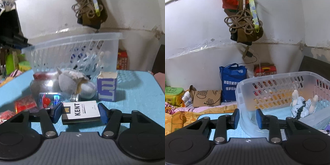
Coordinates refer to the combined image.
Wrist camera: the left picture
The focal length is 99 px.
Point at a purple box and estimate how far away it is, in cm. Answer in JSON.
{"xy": [107, 88], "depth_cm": 17.7}
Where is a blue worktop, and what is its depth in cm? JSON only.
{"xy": [141, 98], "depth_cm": 17.9}
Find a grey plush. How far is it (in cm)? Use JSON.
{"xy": [72, 83], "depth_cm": 17.8}
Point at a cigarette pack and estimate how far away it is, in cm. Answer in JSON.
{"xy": [81, 111], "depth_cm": 12.0}
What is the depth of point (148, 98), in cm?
17.4
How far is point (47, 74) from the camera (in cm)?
22.5
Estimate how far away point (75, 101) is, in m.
0.169
